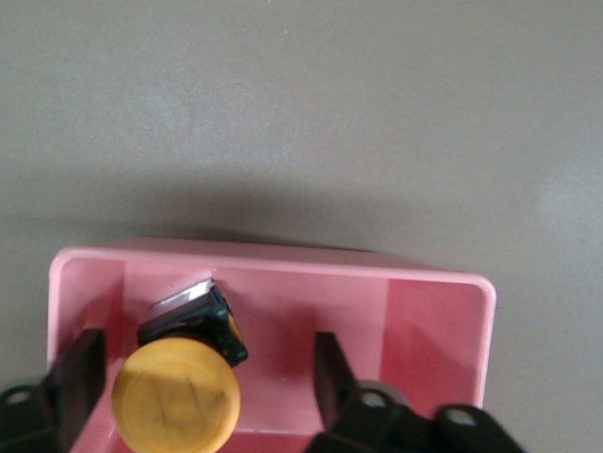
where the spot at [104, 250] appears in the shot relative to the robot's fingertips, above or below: above
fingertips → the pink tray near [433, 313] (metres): 0.091
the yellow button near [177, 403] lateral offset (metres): 0.009 left
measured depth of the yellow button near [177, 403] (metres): 0.129
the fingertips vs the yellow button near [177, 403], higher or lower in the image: higher
